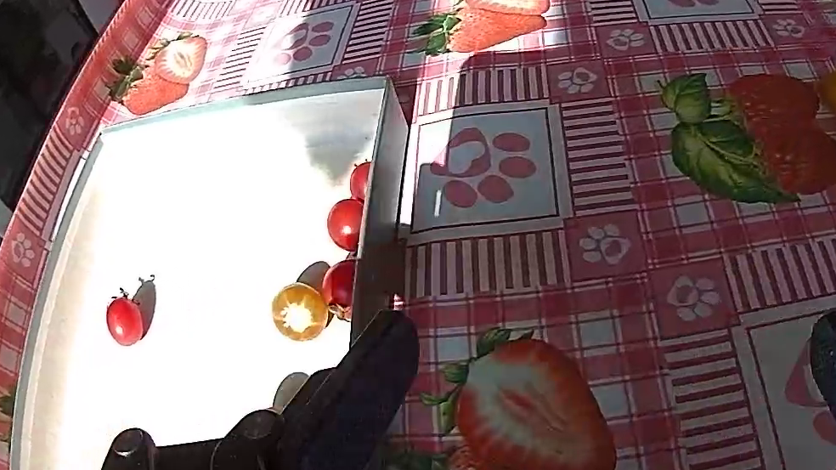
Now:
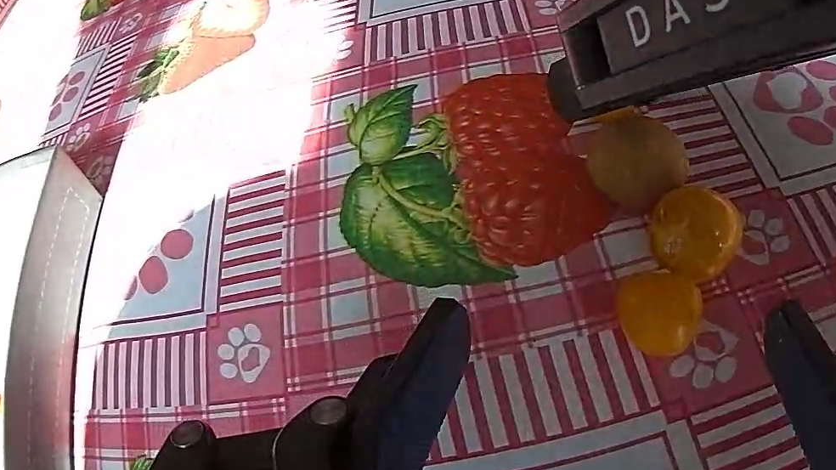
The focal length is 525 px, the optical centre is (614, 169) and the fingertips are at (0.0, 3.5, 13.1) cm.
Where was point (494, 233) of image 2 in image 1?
[781, 173]
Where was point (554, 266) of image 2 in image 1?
[820, 196]
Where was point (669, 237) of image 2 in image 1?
out of view
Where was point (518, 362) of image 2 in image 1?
[807, 249]
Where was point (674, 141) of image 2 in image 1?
out of view
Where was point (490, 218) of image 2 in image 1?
[778, 165]
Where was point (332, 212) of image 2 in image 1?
[664, 152]
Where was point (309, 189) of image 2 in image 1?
[641, 135]
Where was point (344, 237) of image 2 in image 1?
[679, 169]
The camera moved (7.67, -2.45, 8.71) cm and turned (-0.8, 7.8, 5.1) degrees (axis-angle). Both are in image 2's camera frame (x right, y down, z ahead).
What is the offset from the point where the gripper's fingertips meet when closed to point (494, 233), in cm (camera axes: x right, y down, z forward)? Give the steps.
In image 1: (781, 173)
Lens distortion: small
Without the rotation = (781, 173) rotated by (0.8, -7.8, -5.1) degrees = (705, 154)
Parallax in x = 705 - 494 = 211 px
Pixels from centre = 705 - 614 = 91 px
Depth = (focal length · move right - pixels from centre · move ahead) / parallax = (525 · 7.67 - 91 · 8.71) / 211 = (4026.75 - 792.61) / 211 = 3234.14 / 211 = 15.3 cm
Right of the camera = (x - centre x) · depth / focal length = (494 - 614) · 15.3 / 525 = -3.5 cm
Down from the camera = (y - centre y) · depth / focal length = (233 - 169) · 15.3 / 525 = 1.9 cm
From the fingertips = (right, down, depth) - fingertips = (-3.5, 1.9, 15.3) - (0.0, 3.5, 13.1) = (-3.5, -1.6, 2.2) cm
Between the fingers? no
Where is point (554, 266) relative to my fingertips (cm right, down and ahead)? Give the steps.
In image 1: (820, 196)
Lens distortion: too large to triangulate
Estimated depth ≈ 14.1 cm
Right of the camera = (x - centre x) · depth / focal length = (554 - 614) · 14.1 / 525 = -1.6 cm
Down from the camera = (y - centre y) · depth / focal length = (266 - 169) · 14.1 / 525 = 2.6 cm
From the fingertips = (right, down, depth) - fingertips = (-1.6, 2.6, 14.1) - (0.0, 3.5, 13.1) = (-1.6, -0.9, 1.0) cm
Between the fingers? maybe
